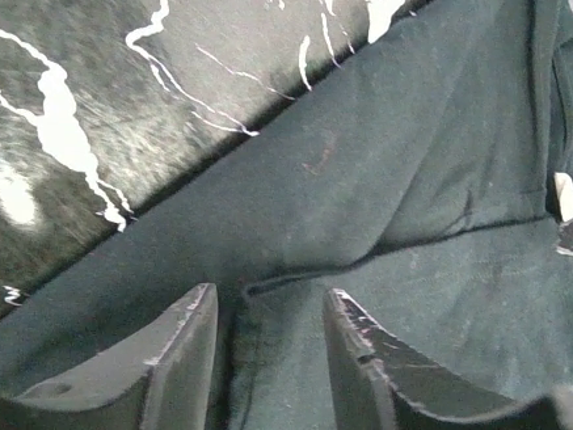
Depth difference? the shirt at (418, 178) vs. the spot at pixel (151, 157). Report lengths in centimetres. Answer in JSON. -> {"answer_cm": 4.7}
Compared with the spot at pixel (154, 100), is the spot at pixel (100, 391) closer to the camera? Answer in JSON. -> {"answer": true}
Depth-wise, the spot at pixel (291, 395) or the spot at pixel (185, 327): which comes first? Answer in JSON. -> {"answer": "spot at pixel (185, 327)"}
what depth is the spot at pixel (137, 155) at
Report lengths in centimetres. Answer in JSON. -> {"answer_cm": 14.8}
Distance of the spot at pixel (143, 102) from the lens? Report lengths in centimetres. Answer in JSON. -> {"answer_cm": 14.8}
